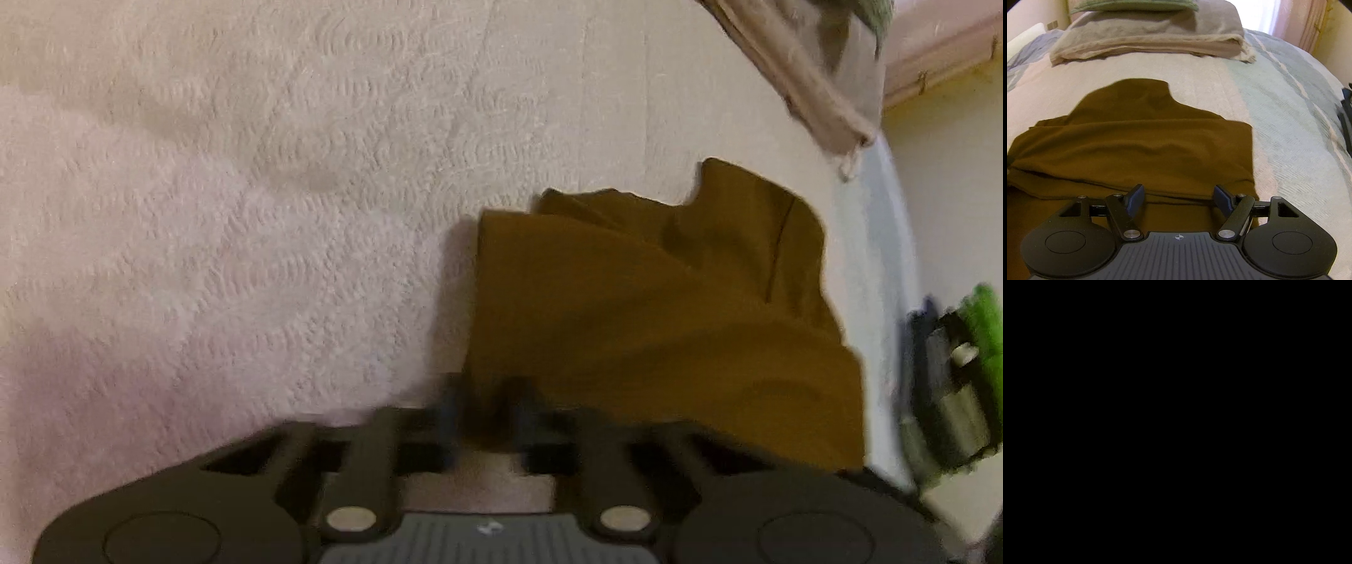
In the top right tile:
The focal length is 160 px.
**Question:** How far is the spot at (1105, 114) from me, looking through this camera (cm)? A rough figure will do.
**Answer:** 23cm

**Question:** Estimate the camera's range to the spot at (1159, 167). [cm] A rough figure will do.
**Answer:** 16cm

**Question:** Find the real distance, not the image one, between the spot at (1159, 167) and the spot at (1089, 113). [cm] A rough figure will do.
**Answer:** 16cm

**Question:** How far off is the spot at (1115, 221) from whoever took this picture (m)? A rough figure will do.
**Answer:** 0.07m

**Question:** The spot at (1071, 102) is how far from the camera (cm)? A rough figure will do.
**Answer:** 27cm

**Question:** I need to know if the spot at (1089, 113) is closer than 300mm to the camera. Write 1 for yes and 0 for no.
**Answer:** 1

